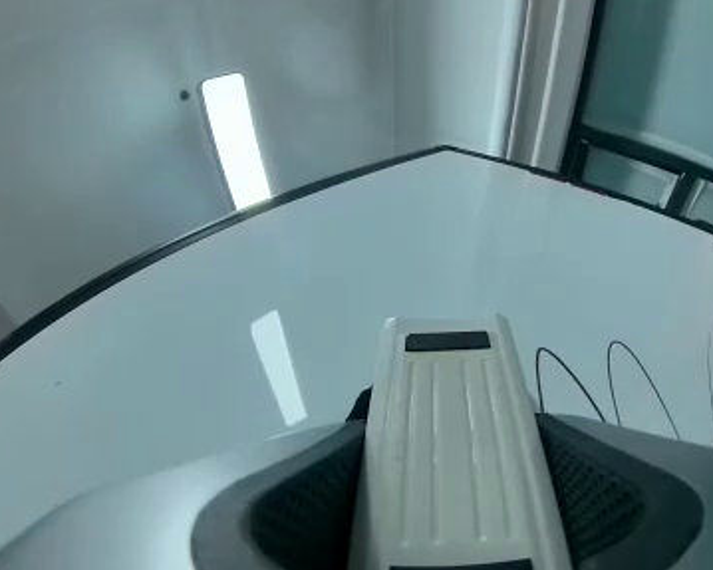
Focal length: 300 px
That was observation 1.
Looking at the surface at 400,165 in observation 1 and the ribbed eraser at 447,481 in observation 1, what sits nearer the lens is the ribbed eraser at 447,481 in observation 1.
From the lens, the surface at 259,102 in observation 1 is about seventy inches away.
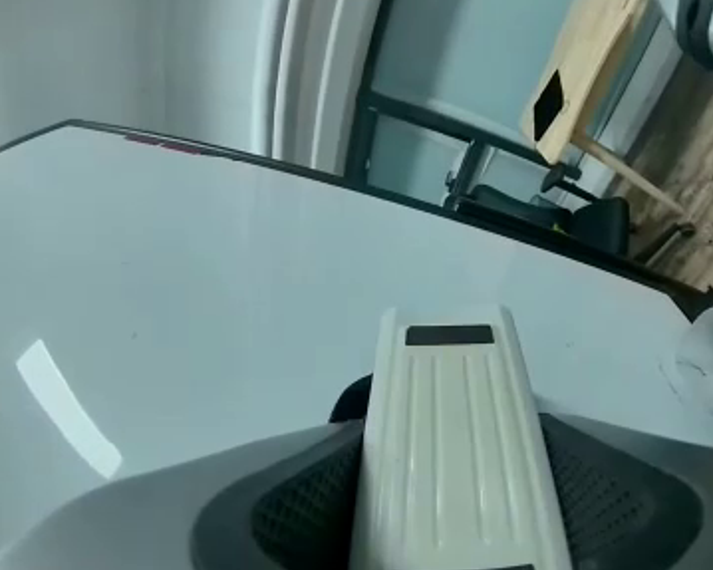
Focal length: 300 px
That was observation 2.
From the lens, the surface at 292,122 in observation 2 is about sixty-nine inches away.
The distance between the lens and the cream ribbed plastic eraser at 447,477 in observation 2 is three inches.
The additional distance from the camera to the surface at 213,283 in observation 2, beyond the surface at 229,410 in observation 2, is two inches.
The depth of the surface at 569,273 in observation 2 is ten inches.
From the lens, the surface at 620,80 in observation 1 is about fifty inches away.
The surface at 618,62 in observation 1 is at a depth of forty-eight inches.
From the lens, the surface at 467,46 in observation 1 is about sixty-one inches away.
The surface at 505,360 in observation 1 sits four inches from the camera.
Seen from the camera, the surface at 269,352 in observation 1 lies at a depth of six inches.
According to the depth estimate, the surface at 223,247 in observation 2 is eight inches from the camera.
